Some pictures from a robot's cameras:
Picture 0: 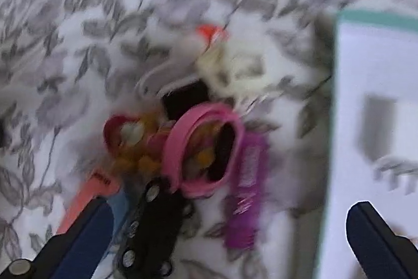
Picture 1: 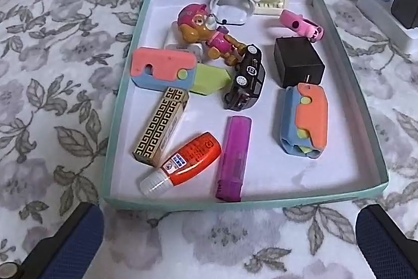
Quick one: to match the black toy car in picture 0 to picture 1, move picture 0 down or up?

up

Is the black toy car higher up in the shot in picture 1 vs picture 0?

yes

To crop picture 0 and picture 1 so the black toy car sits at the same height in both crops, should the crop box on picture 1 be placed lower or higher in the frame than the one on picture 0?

higher

